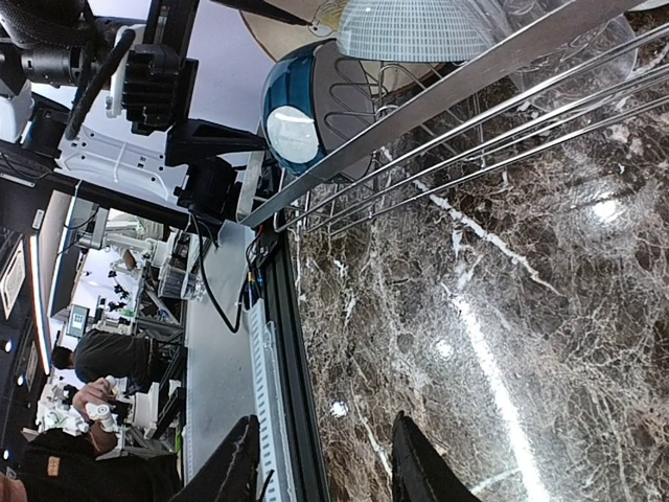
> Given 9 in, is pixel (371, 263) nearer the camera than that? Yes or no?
no
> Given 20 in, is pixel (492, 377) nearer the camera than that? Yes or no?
yes
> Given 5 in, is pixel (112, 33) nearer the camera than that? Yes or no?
no
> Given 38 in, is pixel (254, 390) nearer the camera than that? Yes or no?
yes
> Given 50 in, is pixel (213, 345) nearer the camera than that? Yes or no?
yes
